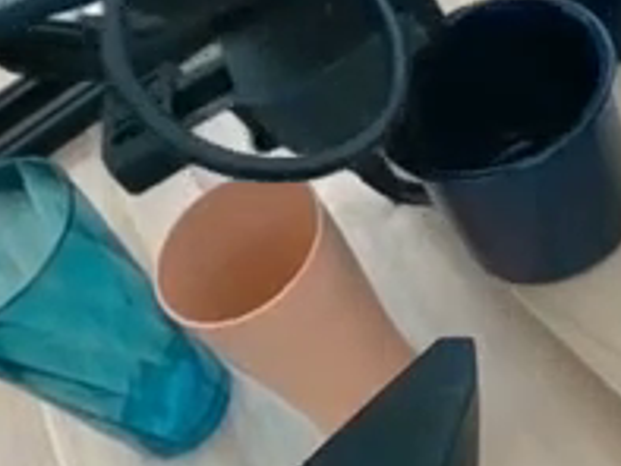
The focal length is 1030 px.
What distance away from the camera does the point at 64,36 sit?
711 mm

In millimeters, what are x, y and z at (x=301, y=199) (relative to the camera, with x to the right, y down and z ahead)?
(-2, -14, 439)

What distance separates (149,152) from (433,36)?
4.50 inches

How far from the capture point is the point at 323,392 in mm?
459

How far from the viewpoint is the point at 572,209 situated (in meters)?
0.414

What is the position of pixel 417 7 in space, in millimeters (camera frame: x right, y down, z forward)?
(41, -84, 377)

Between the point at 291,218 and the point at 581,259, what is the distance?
12.8 cm

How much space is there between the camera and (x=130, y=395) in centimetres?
50.5

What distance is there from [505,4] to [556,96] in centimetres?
5.1

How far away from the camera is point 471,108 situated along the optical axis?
468 mm

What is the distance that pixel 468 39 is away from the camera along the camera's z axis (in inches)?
17.61

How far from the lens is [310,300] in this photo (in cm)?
41.1

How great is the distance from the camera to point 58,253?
1.438 feet

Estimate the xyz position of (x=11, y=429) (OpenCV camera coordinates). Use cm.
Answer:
(-16.4, 11.0, 61.3)

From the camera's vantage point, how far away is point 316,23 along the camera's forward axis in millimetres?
310
